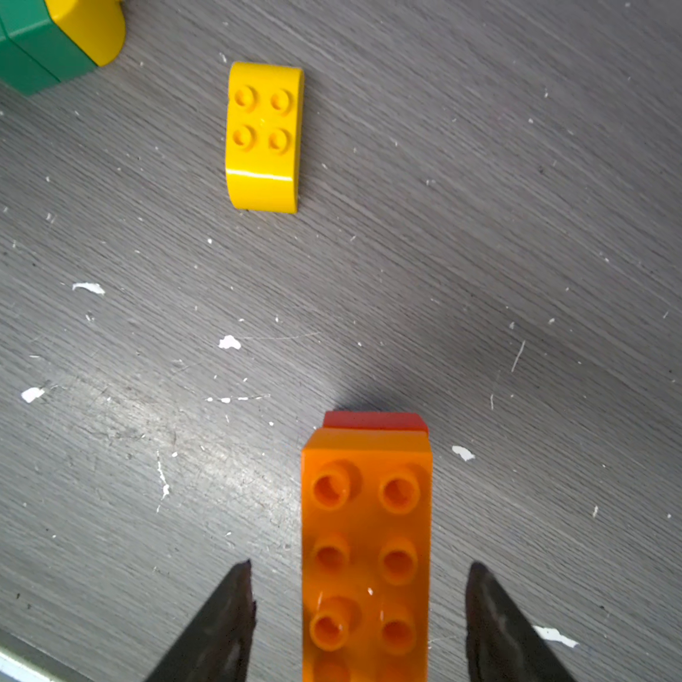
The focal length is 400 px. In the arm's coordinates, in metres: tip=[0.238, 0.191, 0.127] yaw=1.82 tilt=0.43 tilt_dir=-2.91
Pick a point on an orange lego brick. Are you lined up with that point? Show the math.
Orange lego brick: at (364, 469)
Where the gripper would land: (368, 576)
Gap right in the image ≈ -0.001 m
Gap up in the image ≈ 0.025 m
Image right, in the arm's axes = (cos(yaw), sin(yaw)) = (cos(1.82), sin(1.82)) = (-0.247, 0.969)
Image up, in the arm's axes = (-sin(yaw), cos(yaw)) = (-0.969, -0.247)
Move = gap right × image right + gap up × image up = -0.001 × (-0.247, 0.969) + 0.025 × (-0.969, -0.247) = (-0.024, -0.007) m
Goal = tip + move = (0.238, 0.191) + (-0.024, -0.007) = (0.214, 0.184) m
Distance to move = √((-0.024)² + (-0.007)²) = 0.025 m
Lined up (within 0.02 m)? 0.025 ≥ 0.02, so no
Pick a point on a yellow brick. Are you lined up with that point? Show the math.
Yellow brick: at (266, 89)
Where the gripper would land: (368, 576)
Gap right in the image ≈ -0.045 m
Gap up in the image ≈ 0.159 m
Image right, in the arm's axes = (cos(yaw), sin(yaw)) = (cos(1.82), sin(1.82)) = (-0.247, 0.969)
Image up, in the arm's axes = (-sin(yaw), cos(yaw)) = (-0.969, -0.247)
Move = gap right × image right + gap up × image up = -0.045 × (-0.247, 0.969) + 0.159 × (-0.969, -0.247) = (-0.143, -0.083) m
Goal = tip + move = (0.238, 0.191) + (-0.143, -0.083) = (0.095, 0.108) m
Distance to move = √((-0.143)² + (-0.083)²) = 0.165 m
Lined up (within 0.02 m)? 0.165 ≥ 0.02, so no
